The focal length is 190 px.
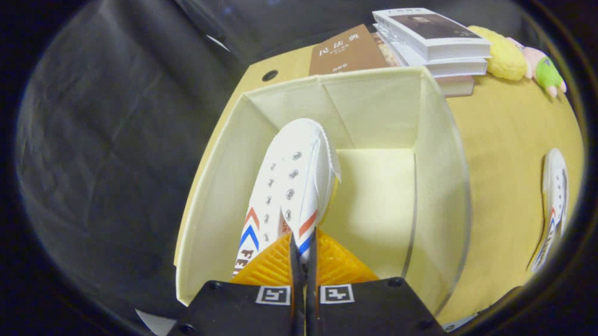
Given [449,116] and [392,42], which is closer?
[449,116]

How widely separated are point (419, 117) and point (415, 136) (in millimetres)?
42

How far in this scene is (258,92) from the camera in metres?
0.20

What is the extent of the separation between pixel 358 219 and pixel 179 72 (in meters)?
0.82

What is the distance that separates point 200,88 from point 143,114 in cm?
28.0

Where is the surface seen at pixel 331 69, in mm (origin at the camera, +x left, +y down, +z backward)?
(-65, -231, -348)

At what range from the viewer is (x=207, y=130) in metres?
0.74

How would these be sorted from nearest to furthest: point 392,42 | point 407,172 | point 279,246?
point 279,246 → point 407,172 → point 392,42

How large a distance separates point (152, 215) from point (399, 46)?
0.91 metres

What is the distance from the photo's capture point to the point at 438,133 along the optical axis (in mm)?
119

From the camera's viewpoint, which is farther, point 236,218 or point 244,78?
point 244,78

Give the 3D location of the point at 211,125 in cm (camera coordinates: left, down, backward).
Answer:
(37.4, -20.1, -75.2)

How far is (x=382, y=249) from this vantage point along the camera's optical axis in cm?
20.8

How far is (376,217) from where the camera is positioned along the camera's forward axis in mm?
228

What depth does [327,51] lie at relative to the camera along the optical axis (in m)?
0.39

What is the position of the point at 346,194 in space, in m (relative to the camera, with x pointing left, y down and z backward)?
(-0.065, 0.041, -0.259)

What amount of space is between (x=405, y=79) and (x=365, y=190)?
16.8 cm

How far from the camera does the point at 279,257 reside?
105 millimetres

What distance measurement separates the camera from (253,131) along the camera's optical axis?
21.9 centimetres

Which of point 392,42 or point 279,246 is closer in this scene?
point 279,246

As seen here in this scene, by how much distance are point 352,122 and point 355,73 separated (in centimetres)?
8.0

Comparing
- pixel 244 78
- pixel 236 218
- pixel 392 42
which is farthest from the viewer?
pixel 244 78

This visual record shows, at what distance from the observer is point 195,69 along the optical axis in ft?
2.05
